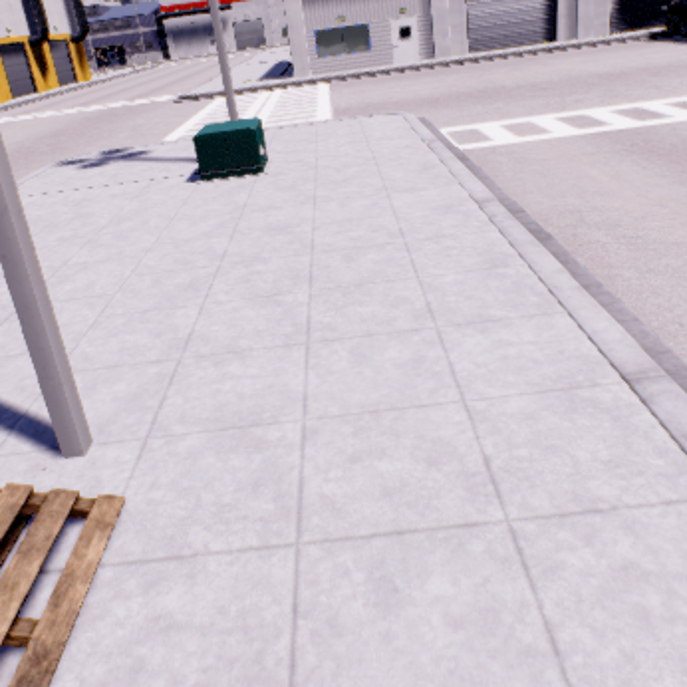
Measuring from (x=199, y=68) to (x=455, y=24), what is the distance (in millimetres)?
38844

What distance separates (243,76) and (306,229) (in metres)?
35.7

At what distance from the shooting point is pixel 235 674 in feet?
11.1

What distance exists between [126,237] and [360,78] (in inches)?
990

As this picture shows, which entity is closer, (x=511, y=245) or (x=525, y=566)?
(x=525, y=566)

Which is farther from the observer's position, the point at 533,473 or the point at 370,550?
the point at 533,473

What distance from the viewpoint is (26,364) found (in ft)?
21.6

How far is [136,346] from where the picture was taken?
6615mm

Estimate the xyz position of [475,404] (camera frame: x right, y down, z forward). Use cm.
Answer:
(101, 42, 504)

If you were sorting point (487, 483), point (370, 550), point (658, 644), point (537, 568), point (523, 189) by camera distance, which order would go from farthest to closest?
point (523, 189)
point (487, 483)
point (370, 550)
point (537, 568)
point (658, 644)

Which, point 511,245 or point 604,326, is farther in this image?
point 511,245

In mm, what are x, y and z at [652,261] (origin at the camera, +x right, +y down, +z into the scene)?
(3647, -1023, 7535)

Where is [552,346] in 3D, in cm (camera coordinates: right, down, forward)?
(181, -2, 563)

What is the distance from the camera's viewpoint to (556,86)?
20727 millimetres

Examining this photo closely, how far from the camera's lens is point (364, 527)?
4098 mm

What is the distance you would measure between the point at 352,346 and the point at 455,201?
4.55 meters

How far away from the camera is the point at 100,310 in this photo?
25.0 feet

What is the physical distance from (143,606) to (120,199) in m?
10.5

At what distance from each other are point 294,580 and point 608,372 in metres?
2.96

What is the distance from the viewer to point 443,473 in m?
4.42

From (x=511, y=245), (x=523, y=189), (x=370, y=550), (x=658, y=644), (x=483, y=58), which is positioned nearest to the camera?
(x=658, y=644)

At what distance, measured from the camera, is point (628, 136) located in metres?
13.2

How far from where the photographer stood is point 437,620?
3498 millimetres
